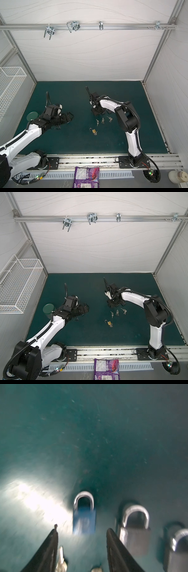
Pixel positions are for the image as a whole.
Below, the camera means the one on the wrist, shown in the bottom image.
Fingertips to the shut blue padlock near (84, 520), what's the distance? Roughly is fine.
2 cm.
